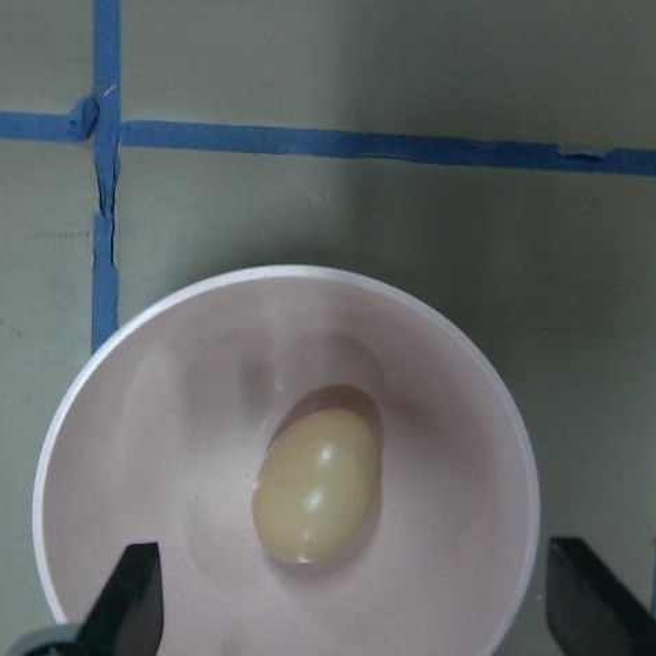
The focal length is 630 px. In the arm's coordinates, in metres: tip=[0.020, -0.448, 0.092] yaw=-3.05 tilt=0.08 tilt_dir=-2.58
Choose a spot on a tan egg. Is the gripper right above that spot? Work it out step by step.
Tan egg: pixel (316, 495)
Going straight down, the gripper lands at: (324, 482)
Offset right in the picture ≈ -0.002 m
Offset up in the picture ≈ -0.004 m
Picture right, in the arm's axes = (cos(yaw), sin(yaw)) = (cos(-3.05), sin(-3.05)) = (-0.996, -0.091)
Picture up, in the arm's axes = (-sin(yaw), cos(yaw)) = (0.091, -0.996)
Move = offset right × picture right + offset up × picture up = -0.002 × (-0.996, -0.091) + (-0.004) × (0.091, -0.996) = (0.002, 0.004) m
Target = tip + move = (0.020, -0.448) + (0.002, 0.004) = (0.022, -0.444) m
Distance to move = √(0.002² + 0.004²) = 0.004 m
Lined up (within 0.02 m)? 0.004 < 0.02, so yes
